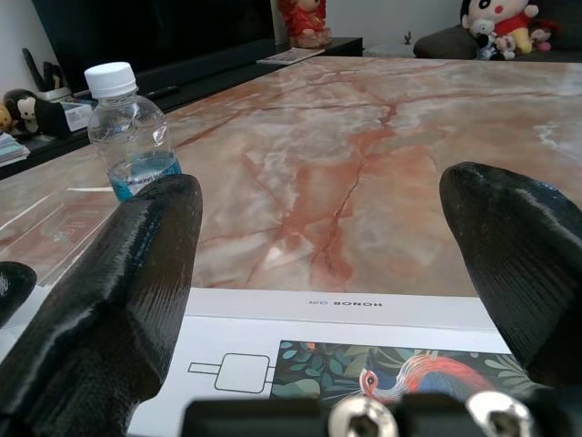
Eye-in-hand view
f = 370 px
> How much farther from the camera is the surface at (x=523, y=113) than the surface at (x=471, y=191)? Answer in centimetres. Roughly is fine.
by 36 cm
> How far away from the viewer does the surface at (x=356, y=378) sit? Answer in centimetres. Roughly is fine.
That's 17 cm.
> quick q: the surface at (x=421, y=79) farther from cam than the surface at (x=434, y=137)?
Yes.
> If I'm looking through this camera, how far away is the surface at (x=509, y=238)? Answer in centimetres. Roughly is fine.
7 cm or so.
> How far from the camera would you say the surface at (x=235, y=185) is? Answer in centimetres. Roughly is fine.
38 cm from the camera.
